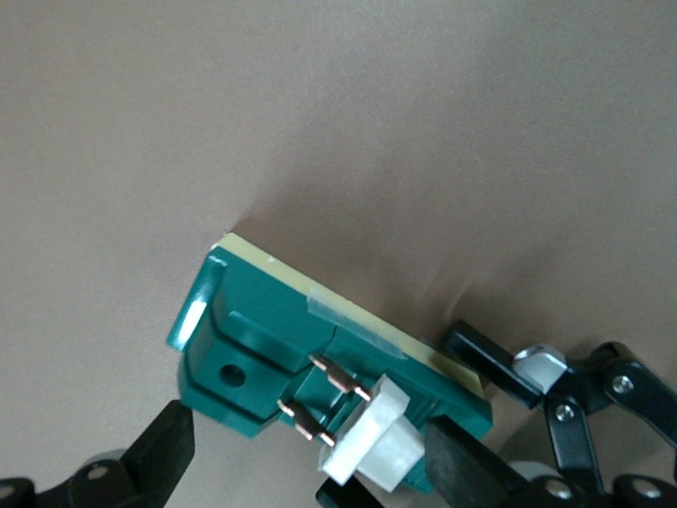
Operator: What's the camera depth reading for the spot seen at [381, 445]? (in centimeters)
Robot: 13.5 centimeters or so.
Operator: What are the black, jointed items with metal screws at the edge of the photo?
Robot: They are parts of a robotic gripper.
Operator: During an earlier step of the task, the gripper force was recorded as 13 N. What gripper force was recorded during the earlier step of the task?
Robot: The recorded gripper force was 13 N.
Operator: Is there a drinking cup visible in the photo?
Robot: No, there is no drinking cup visible in the photo.
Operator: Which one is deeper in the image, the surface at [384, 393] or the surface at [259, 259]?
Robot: The surface at [259, 259] sits farther back.
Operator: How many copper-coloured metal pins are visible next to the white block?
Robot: Two pins.
